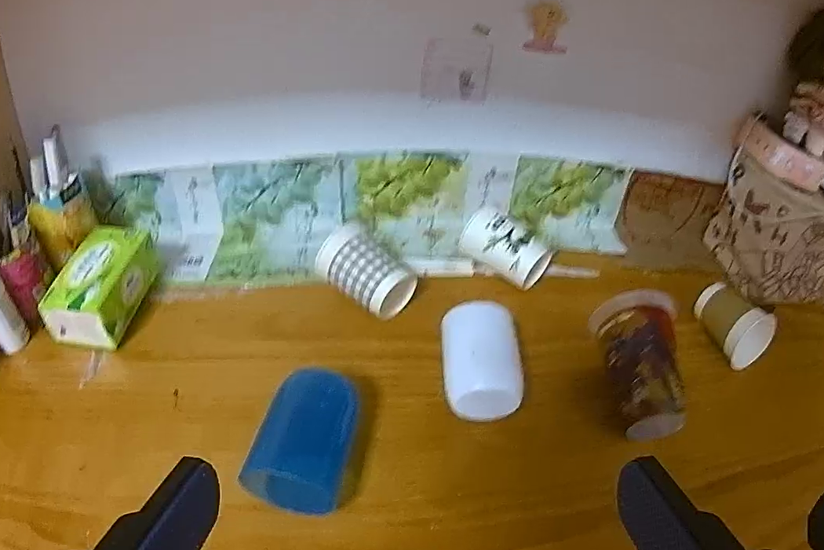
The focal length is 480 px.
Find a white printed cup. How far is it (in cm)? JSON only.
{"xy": [505, 247], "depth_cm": 49.3}
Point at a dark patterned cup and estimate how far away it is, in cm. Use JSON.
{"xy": [639, 364], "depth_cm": 37.7}
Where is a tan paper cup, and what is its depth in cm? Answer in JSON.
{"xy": [734, 322], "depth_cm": 42.7}
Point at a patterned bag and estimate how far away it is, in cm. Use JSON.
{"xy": [782, 237], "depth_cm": 46.4}
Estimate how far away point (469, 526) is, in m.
0.330
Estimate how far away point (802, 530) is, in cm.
30.6
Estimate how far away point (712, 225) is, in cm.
59.5
